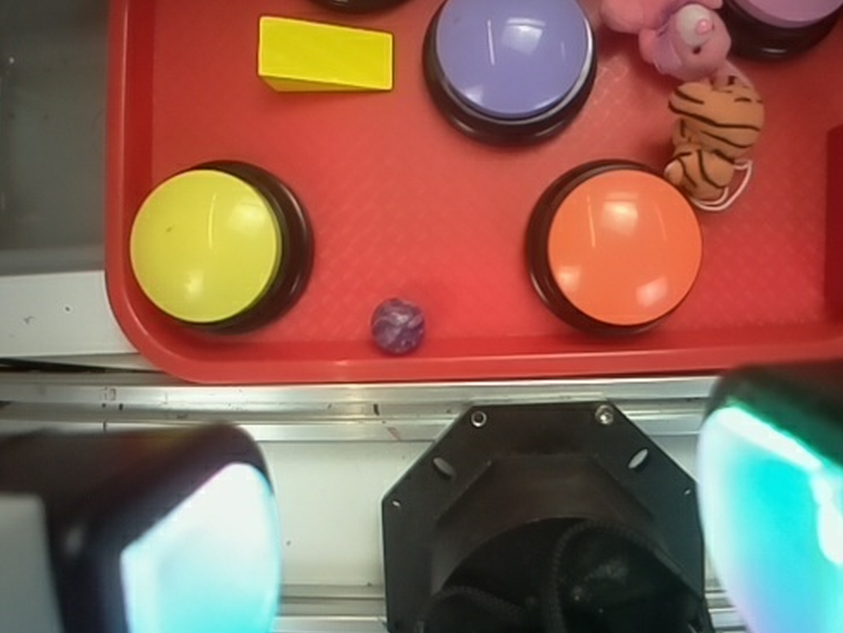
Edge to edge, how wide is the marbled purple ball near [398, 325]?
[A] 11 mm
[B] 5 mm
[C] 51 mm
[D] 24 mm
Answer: [D]
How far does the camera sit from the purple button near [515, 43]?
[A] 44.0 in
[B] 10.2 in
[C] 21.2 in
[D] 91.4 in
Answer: [B]
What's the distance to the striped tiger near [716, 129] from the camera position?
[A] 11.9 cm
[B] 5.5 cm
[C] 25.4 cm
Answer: [C]
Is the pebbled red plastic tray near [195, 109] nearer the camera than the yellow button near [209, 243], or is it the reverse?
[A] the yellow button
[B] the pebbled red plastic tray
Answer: [A]
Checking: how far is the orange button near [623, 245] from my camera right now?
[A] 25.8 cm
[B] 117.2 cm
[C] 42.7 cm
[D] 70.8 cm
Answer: [A]
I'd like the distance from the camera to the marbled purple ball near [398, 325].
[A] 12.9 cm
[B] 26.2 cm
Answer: [B]
